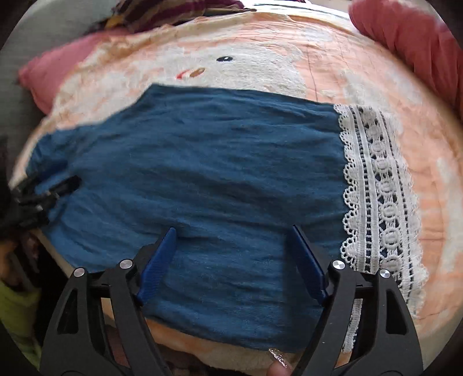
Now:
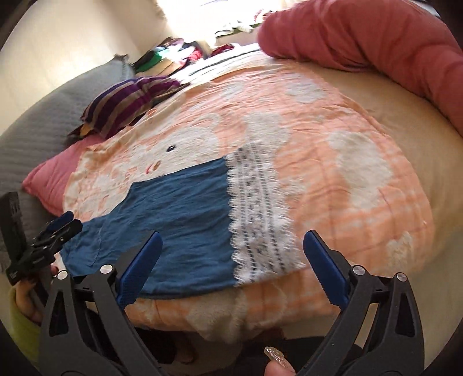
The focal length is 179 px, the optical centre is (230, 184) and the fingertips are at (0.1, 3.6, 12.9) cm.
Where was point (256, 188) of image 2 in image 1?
[394, 194]
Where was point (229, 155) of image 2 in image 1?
[341, 108]
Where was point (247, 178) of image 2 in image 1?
[378, 165]
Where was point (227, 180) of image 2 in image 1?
[342, 148]
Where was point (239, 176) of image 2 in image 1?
[360, 153]
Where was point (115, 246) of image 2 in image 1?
[93, 182]
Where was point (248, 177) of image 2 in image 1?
[380, 165]
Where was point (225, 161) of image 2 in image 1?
[336, 114]
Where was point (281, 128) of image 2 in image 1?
[390, 111]
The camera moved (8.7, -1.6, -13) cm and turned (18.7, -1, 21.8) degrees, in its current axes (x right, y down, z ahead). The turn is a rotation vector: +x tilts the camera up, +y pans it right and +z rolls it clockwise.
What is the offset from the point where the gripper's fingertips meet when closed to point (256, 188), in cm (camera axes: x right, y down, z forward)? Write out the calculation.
In image 1: (394, 194)
Lens distortion: too large to triangulate
Estimated depth ≈ 22.9 cm
Right of the camera = (x - centre x) * depth / focal length = (256 - 230) * 22.9 / 179 = 3.3 cm
Down from the camera = (y - centre y) * depth / focal length = (188 - 184) * 22.9 / 179 = 0.5 cm
From the fingertips = (right, down, depth) - fingertips = (3.3, 0.5, 22.9) - (0.1, 3.6, 12.9) = (3.2, -3.1, 10.0) cm
Between the fingers? no
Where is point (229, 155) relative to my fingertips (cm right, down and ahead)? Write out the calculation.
In image 1: (341, 108)
Lens distortion: too large to triangulate
Estimated depth ≈ 29.7 cm
Right of the camera = (x - centre x) * depth / focal length = (229 - 230) * 29.7 / 179 = -0.2 cm
Down from the camera = (y - centre y) * depth / focal length = (155 - 184) * 29.7 / 179 = -4.8 cm
From the fingertips = (right, down, depth) - fingertips = (-0.2, -4.8, 29.7) - (0.1, 3.6, 12.9) = (-0.3, -8.4, 16.8) cm
Between the fingers? no
